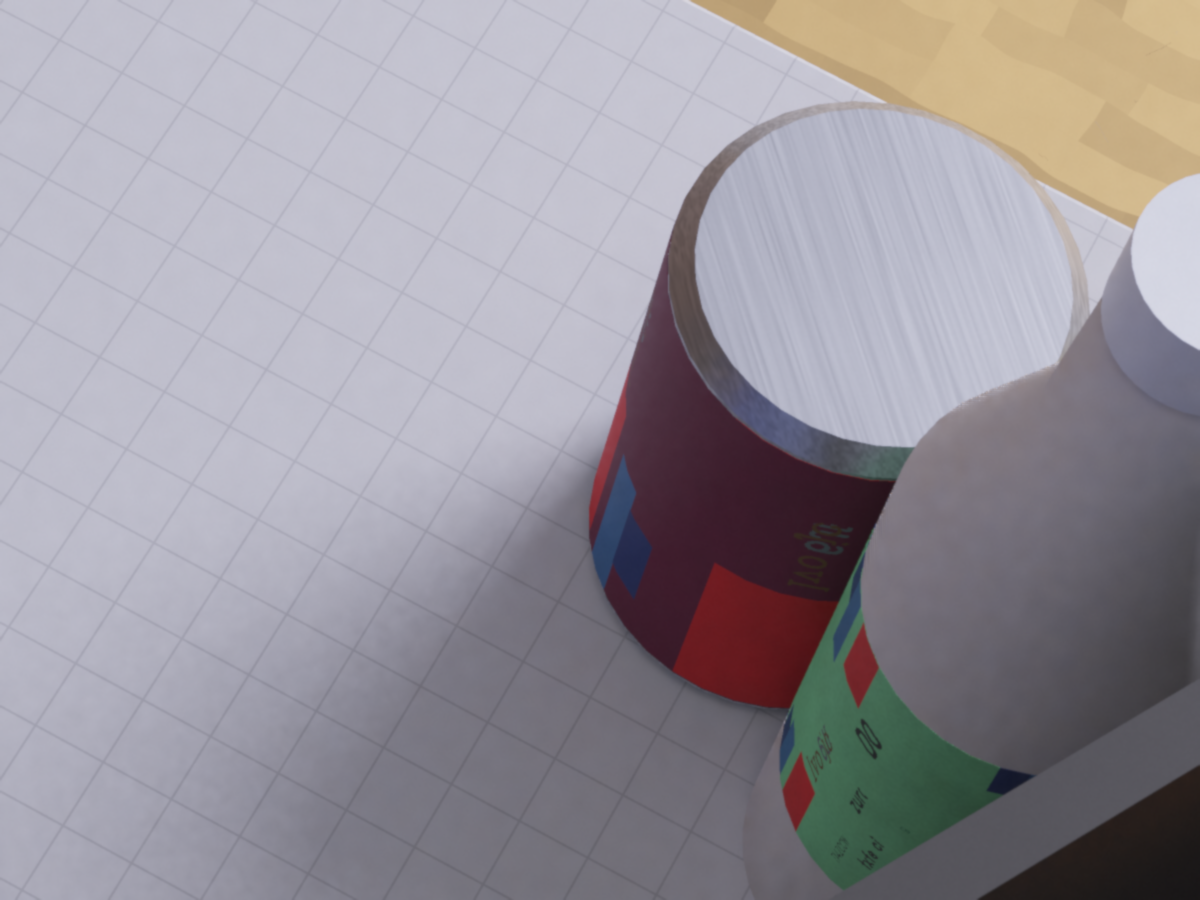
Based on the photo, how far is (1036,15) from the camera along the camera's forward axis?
1596 millimetres

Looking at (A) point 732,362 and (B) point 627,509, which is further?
(B) point 627,509

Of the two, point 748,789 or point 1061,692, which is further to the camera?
point 748,789

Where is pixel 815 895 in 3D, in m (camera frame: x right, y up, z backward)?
(0.039, -0.080, -0.719)

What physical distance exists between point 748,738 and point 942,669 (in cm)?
14.2

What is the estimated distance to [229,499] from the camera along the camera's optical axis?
770 millimetres

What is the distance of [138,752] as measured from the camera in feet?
2.44

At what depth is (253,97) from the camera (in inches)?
31.90

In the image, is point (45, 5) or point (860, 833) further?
point (45, 5)

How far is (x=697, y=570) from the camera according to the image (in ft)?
2.37

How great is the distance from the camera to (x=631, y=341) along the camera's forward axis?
0.80 meters

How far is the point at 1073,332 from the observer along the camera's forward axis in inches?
26.97

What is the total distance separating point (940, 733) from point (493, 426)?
0.17m

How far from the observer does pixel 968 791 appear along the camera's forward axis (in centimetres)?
65.2

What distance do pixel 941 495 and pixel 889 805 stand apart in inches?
2.96

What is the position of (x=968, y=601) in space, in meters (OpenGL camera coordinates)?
(0.057, -0.023, -0.614)

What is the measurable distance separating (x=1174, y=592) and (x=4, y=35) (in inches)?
12.23
